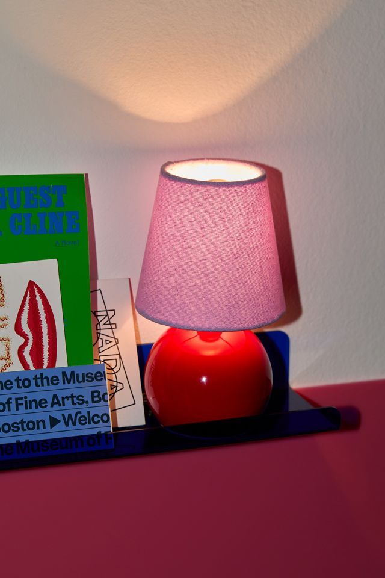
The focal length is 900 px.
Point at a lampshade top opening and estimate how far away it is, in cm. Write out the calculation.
Location: (214, 171)
Endpoints: (161, 169), (264, 173)
Size in the image = sqrt((264 - 161)**2 + (173 - 169)**2) = 103 px
Physical size ~ 9.9 cm
Distance from the camera = focal length * physical size / size in the image = 900 * 9.9 / 103 = 86.5 cm
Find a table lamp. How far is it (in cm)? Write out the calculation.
Location: (209, 290)
Endpoints: (206, 420), (215, 160)
Size in the image = sqrt((215 - 206)**2 + (420 - 160)**2) = 260 px
Physical size ~ 22.9 cm
Distance from the camera = focal length * physical size / size in the image = 900 * 22.9 / 260 = 79.3 cm
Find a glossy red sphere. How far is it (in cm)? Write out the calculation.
Location: (207, 376)
Endpoints: (144, 380), (271, 372)
Size in the image = sqrt((271 - 144)**2 + (380 - 372)**2) = 127 px
Physical size ~ 11.6 cm
Distance from the camera = focal length * physical size / size in the image = 900 * 11.6 / 127 = 82.2 cm
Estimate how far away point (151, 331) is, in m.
0.933
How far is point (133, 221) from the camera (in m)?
0.907
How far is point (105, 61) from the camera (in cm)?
86.0
